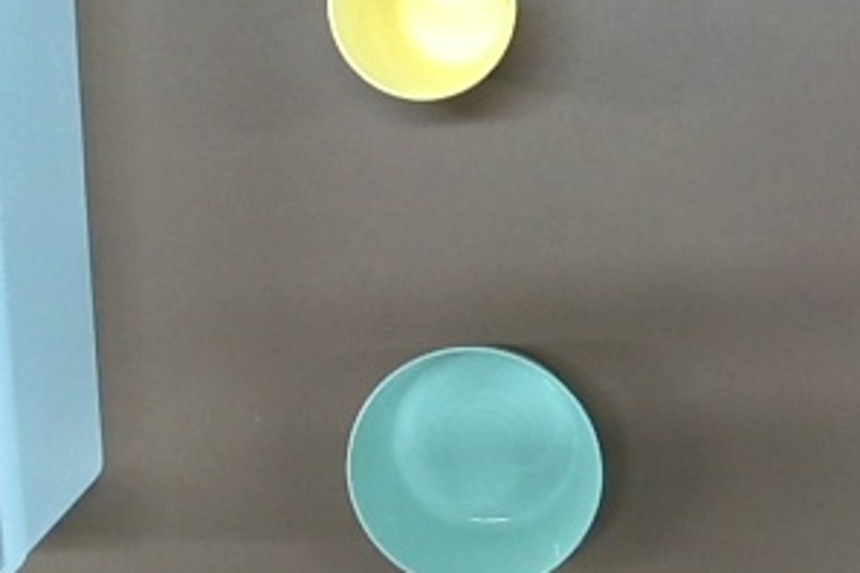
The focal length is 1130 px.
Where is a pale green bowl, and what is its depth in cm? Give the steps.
Location: (476, 458)
Edge pixels: (348, 470), (600, 470)
Size in pixels = 600 - 348 = 252 px
True size ≈ 12.2 cm
Distance = focal length * true size / size in pixels = 1130 * 12.2 / 252 = 54.7 cm
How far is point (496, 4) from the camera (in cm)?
52.8
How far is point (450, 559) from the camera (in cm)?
54.7
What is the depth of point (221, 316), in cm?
56.3
